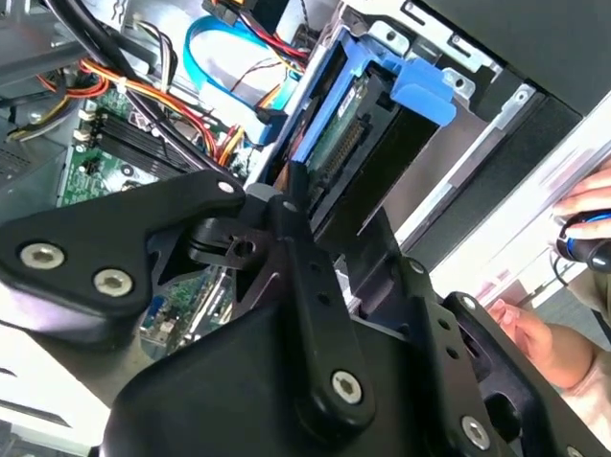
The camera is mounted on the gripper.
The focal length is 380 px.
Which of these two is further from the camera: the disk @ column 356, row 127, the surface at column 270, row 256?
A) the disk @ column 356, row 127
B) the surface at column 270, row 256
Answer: A)
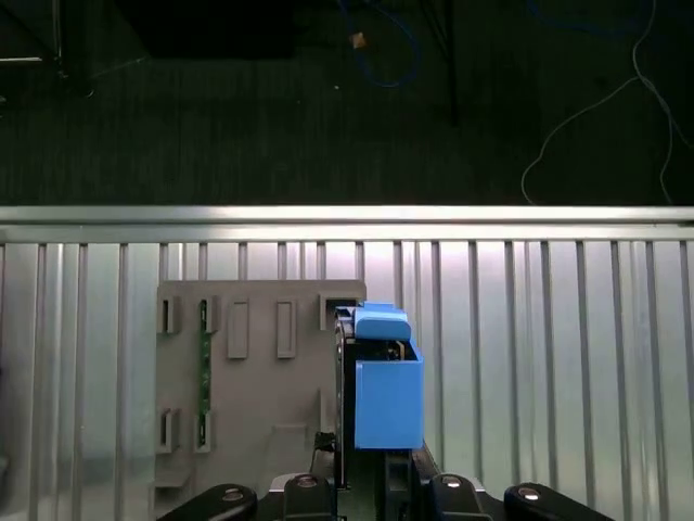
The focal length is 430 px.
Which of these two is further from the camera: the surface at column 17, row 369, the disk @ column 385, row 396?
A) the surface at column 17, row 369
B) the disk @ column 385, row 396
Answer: A)
